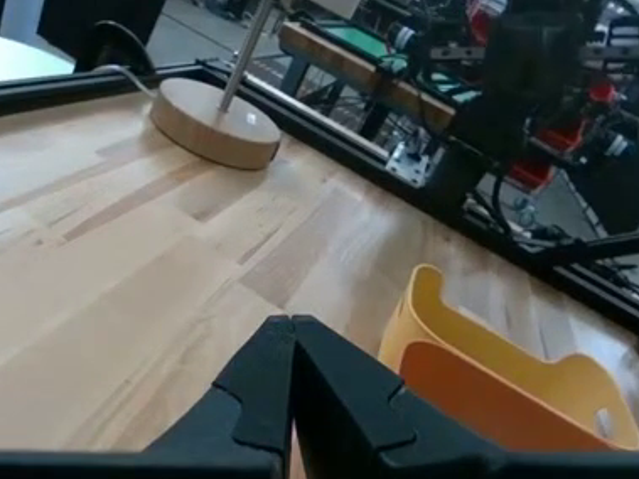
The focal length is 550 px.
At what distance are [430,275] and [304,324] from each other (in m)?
0.325

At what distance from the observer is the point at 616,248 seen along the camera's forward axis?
2.248 feet

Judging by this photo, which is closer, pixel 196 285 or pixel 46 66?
pixel 196 285

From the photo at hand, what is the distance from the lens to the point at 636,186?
3808 mm

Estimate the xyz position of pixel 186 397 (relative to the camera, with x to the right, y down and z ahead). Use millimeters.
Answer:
(-70, 82, 276)

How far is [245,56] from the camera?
0.553 meters

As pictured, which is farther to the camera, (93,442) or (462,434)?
(93,442)

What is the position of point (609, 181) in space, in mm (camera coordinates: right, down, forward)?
(1910, -386, 3910)

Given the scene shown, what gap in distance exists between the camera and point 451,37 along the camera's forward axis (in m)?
1.577

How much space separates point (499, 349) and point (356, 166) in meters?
0.347

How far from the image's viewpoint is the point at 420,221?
672mm

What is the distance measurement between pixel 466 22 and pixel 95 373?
61.27 inches

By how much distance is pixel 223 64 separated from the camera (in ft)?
2.518

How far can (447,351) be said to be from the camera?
0.328 meters

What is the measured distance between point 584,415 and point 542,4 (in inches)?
13.94

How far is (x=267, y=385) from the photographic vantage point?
73 millimetres

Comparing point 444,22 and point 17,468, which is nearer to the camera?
point 17,468

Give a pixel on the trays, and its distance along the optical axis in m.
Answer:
(510, 400), 0.331 m
